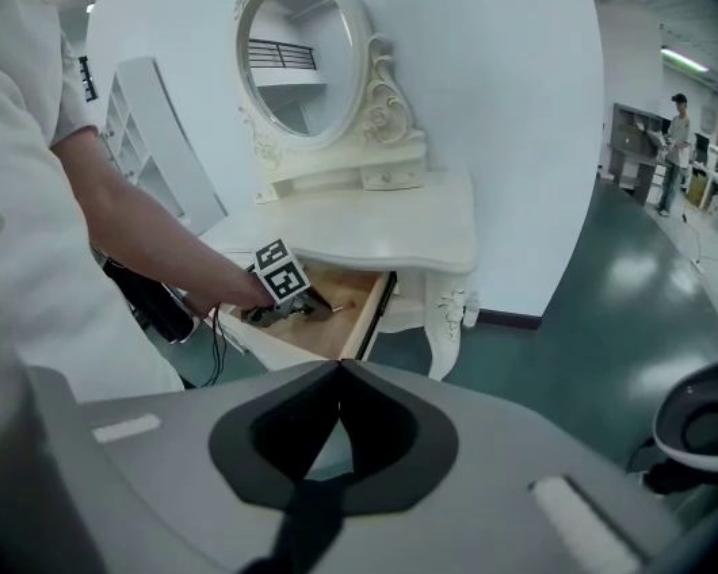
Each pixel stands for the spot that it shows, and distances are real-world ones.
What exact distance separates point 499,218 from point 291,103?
2.845ft

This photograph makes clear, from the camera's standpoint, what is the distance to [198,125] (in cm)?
75.6

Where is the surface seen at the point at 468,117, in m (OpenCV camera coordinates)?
(0.321, -0.470, 0.432)

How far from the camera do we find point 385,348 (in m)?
1.079

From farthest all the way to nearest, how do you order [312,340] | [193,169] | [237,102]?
[193,169]
[237,102]
[312,340]

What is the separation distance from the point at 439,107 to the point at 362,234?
1.518 ft

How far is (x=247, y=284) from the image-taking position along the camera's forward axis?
30.5 cm

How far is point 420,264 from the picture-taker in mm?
328

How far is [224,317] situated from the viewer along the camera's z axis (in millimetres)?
386

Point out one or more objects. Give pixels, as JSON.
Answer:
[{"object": "oval mirror", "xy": [302, 52]}]

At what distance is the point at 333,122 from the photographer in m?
0.544

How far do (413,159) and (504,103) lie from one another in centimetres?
32.0

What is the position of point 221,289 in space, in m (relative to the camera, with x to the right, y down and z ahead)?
(-0.213, 0.007, 0.279)

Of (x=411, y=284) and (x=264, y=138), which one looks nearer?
(x=411, y=284)

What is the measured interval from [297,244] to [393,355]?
81.3cm

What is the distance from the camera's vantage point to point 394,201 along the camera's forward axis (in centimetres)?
49.1

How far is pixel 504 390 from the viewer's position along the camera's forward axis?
0.795 m

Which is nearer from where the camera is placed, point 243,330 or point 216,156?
point 243,330
